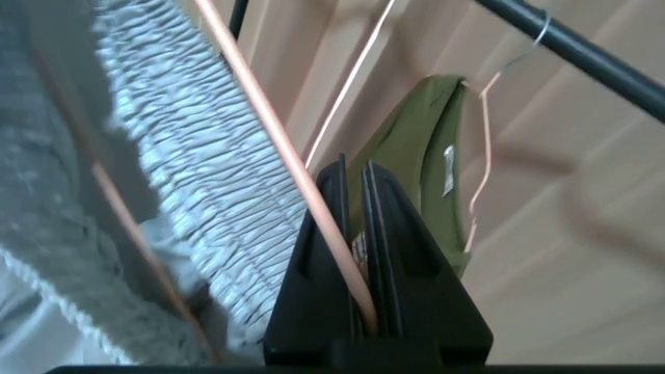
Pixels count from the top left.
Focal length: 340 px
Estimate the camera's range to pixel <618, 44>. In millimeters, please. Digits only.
414
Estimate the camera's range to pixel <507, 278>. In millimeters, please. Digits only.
691
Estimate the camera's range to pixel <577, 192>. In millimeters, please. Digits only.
540
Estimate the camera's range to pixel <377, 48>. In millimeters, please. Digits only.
561
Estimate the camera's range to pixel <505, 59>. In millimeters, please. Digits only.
480
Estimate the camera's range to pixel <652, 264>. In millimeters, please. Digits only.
540
